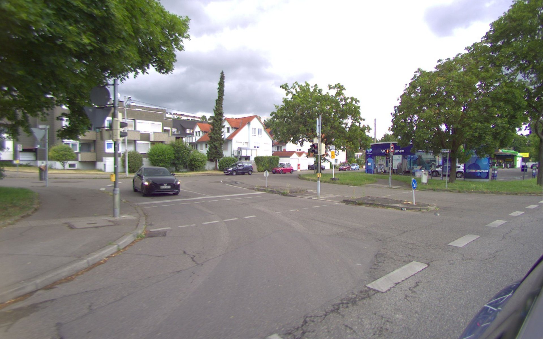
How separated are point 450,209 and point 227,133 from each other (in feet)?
144

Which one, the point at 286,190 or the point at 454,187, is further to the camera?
the point at 454,187

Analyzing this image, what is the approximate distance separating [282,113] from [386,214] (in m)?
19.4

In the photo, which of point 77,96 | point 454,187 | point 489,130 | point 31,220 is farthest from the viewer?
point 454,187

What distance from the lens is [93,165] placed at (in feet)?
128

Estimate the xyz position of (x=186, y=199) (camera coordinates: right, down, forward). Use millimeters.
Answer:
(-3737, 1450, 12850)

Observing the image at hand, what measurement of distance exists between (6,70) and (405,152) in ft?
126

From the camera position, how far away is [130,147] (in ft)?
123

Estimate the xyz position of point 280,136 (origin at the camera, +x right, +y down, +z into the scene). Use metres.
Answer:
(1.34, -3.02, 29.75)

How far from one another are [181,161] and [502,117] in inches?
1303

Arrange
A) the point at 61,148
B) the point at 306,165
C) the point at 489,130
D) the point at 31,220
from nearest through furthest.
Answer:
the point at 31,220 < the point at 489,130 < the point at 61,148 < the point at 306,165

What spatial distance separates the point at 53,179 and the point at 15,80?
24.8 m

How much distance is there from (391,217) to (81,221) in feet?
29.0

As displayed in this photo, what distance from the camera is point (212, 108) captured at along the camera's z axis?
43242 mm

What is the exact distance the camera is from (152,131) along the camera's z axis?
39.6 m

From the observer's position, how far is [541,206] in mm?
11485

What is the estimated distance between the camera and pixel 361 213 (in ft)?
31.2

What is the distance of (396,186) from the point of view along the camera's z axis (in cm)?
2030

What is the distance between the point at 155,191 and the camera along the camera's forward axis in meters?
13.7

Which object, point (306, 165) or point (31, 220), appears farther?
point (306, 165)

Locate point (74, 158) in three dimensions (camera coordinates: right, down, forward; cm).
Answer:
(-2353, -93, 3418)

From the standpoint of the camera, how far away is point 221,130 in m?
43.8

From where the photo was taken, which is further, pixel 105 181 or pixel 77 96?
pixel 105 181
